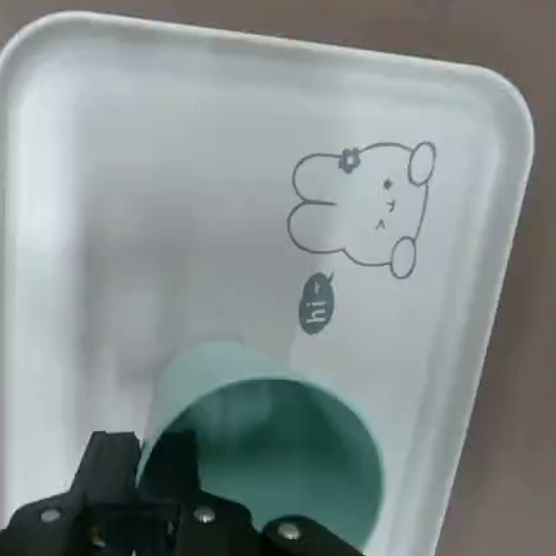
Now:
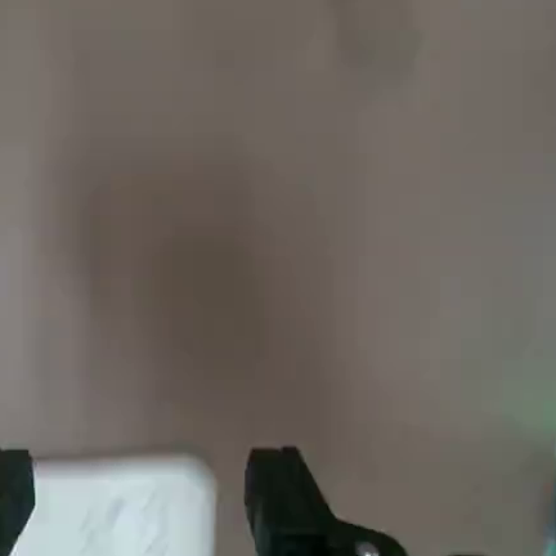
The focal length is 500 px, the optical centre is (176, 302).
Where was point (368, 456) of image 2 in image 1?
out of view
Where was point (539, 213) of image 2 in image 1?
out of view
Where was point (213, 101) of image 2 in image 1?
out of view
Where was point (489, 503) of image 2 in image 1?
out of view
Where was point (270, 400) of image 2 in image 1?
out of view
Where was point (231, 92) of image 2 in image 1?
out of view
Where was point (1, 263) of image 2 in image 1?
out of view
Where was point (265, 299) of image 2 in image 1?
out of view
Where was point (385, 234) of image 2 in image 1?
out of view
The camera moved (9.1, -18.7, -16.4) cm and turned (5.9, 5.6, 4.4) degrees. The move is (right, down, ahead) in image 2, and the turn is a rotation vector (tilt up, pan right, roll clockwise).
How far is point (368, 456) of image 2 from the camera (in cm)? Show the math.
Match in image 1: out of view, so can't triangulate
Depth by eye ~ 43.3 cm
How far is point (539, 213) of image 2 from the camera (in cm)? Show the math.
Match in image 1: out of view, so can't triangulate
Depth by eye ~ 44.2 cm
